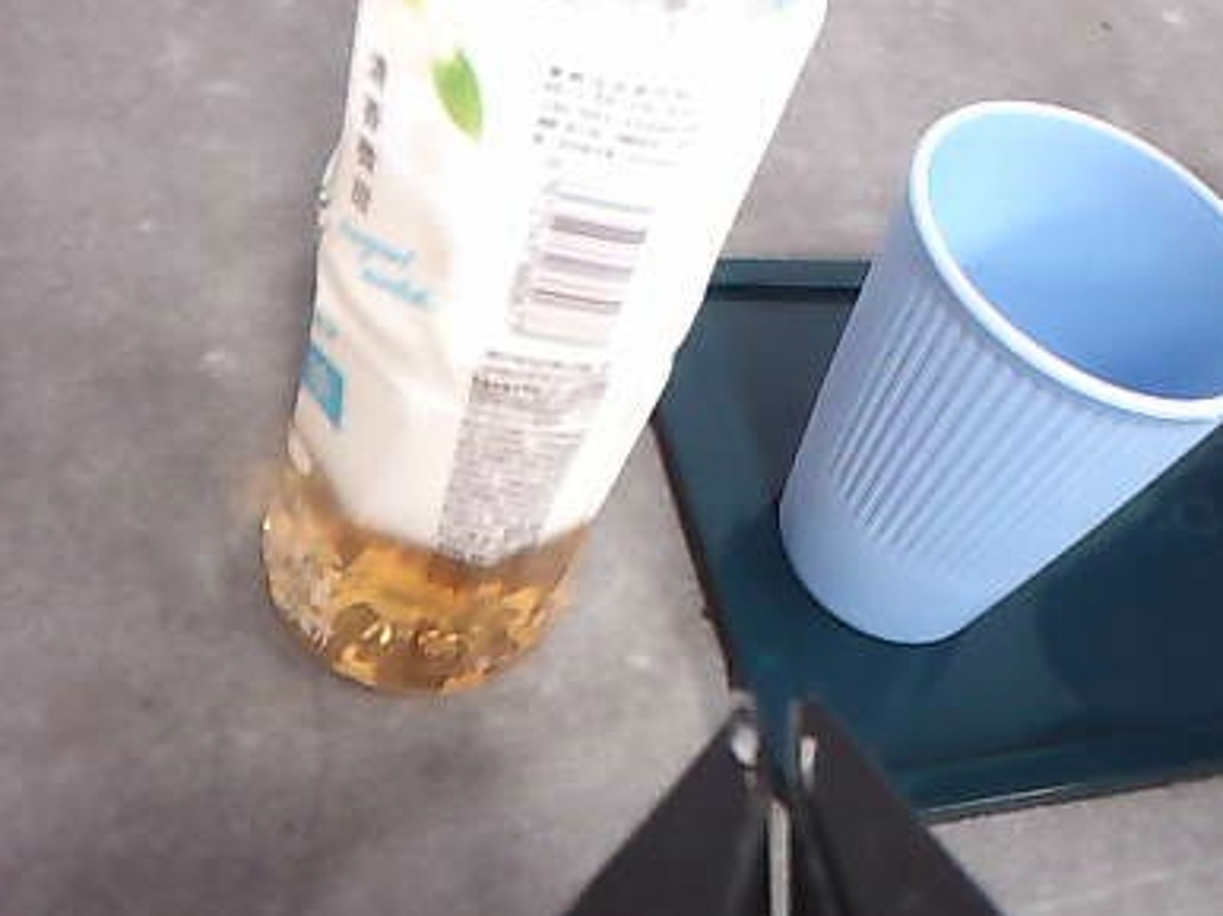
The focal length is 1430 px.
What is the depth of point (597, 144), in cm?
19.2
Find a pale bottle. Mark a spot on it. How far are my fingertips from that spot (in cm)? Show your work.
Where the fingertips would meet: at (792, 750), depth ≈ 12.3 cm
Pale bottle: at (540, 182), depth ≈ 19.7 cm
Ahead = object depth - fingertip depth = 19.7 - 12.3 = 7.4 cm
Right of the fingertips ≈ -3.4 cm
Down from the fingertips ≈ -6.0 cm
Straight-line distance = √(ahead² + right² + down²) = √(7.4² + (-3.4)² + (-6.0)²) = 10.1 cm
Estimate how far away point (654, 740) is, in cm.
31.0
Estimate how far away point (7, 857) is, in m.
0.253
